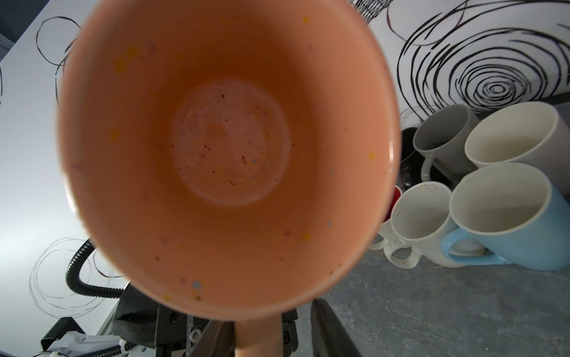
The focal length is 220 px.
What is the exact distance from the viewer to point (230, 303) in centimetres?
6.6

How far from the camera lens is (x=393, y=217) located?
354 millimetres

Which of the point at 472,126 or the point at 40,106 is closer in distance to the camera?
the point at 472,126

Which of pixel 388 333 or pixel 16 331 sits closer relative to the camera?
pixel 388 333

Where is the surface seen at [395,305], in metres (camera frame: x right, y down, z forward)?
(0.183, 0.198, 0.374)

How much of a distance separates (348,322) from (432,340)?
0.501ft

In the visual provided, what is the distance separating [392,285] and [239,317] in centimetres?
41.5

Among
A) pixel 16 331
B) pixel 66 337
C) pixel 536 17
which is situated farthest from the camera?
pixel 16 331

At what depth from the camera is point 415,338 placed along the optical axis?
325 mm

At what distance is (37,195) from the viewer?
0.548 m

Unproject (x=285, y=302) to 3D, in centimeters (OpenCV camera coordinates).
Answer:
(0.0, 3.6, 6.8)

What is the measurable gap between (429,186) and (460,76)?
25.6 cm

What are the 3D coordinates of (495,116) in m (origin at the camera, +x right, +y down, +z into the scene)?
(0.266, -0.073, 0.296)

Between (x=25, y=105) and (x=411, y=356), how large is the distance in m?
0.971

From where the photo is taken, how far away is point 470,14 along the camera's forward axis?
1.185ft

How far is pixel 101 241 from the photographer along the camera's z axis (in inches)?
1.99

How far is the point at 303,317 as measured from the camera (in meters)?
0.533

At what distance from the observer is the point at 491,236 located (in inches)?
8.98

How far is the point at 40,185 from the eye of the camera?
1.806 ft

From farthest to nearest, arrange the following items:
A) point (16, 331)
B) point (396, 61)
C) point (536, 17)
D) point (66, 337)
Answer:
point (16, 331) → point (396, 61) → point (536, 17) → point (66, 337)

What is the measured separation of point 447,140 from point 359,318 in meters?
0.329

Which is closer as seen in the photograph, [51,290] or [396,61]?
[396,61]

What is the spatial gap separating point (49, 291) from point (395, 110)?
88.0cm
